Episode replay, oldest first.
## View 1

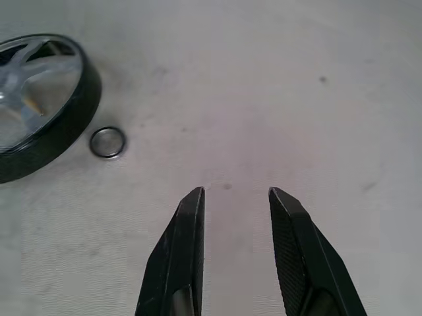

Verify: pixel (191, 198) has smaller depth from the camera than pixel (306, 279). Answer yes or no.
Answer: no
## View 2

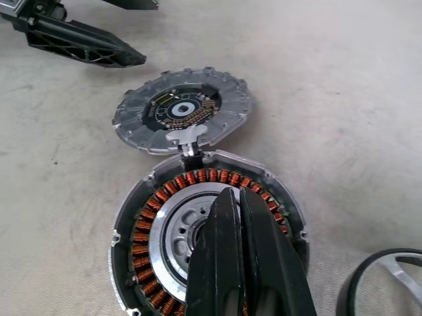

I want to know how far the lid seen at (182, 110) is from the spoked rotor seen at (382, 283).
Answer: roughly 0.140 m
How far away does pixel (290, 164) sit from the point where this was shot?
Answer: roughly 0.161 m
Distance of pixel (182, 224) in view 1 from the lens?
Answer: roughly 0.077 m
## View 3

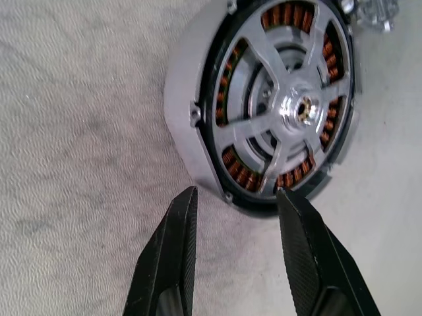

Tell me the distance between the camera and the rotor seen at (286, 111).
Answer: roughly 0.109 m
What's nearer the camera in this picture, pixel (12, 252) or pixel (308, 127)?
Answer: pixel (12, 252)
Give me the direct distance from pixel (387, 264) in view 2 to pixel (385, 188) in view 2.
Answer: roughly 0.047 m
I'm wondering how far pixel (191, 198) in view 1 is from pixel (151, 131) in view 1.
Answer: roughly 0.103 m
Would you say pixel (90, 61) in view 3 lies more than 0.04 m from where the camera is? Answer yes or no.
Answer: yes
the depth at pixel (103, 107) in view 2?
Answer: roughly 0.196 m
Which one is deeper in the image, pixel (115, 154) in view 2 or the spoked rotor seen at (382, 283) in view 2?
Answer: pixel (115, 154) in view 2
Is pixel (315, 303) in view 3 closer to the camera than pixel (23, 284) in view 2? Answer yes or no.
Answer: yes
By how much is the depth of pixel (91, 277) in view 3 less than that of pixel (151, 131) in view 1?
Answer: 0.069 m
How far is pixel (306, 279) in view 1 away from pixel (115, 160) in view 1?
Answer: roughly 0.138 m
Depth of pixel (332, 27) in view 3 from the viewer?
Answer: roughly 0.118 m
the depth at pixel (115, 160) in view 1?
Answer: roughly 0.169 m
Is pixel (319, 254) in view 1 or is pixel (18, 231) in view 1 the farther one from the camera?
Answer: pixel (18, 231) in view 1
